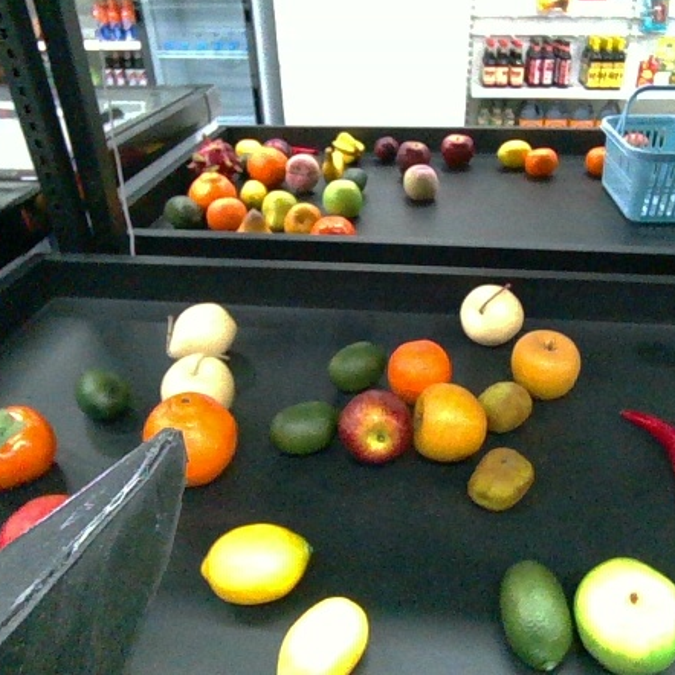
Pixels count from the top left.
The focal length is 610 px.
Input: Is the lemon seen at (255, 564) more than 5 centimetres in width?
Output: Yes
